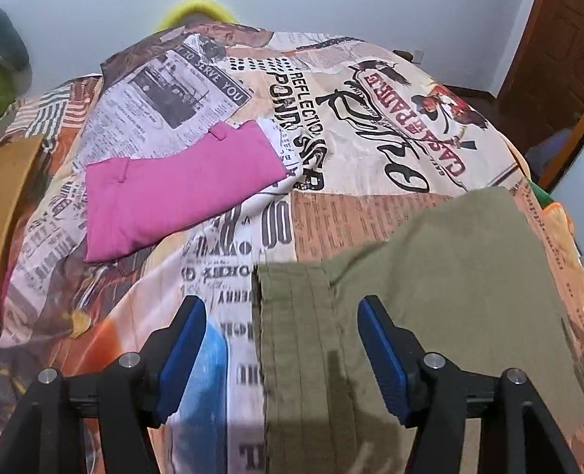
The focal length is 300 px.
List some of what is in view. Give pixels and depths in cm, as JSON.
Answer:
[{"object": "olive pants", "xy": [426, 281], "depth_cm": 24.4}, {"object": "printed bedspread", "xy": [353, 106], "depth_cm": 47.3}]

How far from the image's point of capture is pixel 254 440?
0.522 feet

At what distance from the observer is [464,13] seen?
122.3cm

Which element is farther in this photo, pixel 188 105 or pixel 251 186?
pixel 188 105

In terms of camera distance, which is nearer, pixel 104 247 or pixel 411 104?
pixel 104 247

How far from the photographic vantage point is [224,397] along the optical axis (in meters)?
0.179

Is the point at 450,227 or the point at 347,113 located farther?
the point at 347,113

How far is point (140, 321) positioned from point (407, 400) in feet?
0.760

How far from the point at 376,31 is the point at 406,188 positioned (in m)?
1.440

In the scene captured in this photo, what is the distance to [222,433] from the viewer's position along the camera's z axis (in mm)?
161

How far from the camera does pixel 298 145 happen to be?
380 millimetres

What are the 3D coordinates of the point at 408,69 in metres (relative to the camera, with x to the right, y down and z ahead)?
(0.235, -0.328, 0.496)

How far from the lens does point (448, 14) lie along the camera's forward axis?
122.9cm

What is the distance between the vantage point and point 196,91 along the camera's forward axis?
0.463 metres

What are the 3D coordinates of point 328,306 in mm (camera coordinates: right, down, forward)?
(27, 50, 212)

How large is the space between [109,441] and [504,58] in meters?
2.586

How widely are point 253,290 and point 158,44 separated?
55.0 centimetres

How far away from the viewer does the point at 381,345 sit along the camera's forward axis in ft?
0.287
